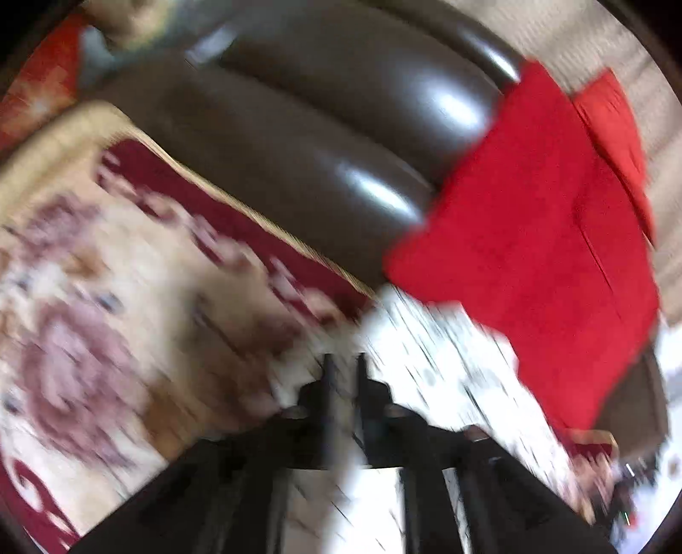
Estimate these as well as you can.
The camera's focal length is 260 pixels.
(1) Between the surface at (203, 363) and the surface at (519, 272), what's the distance? Give it in inches. A rough figure will do.
Solution: 16
(2) Say which is nearer to the lens: the surface at (270, 158) or the surface at (226, 378).
Solution: surface at (226, 378)
(3) Which of the two, the surface at (250, 175) or the surface at (203, 363), is further from the camera?
Solution: surface at (250, 175)
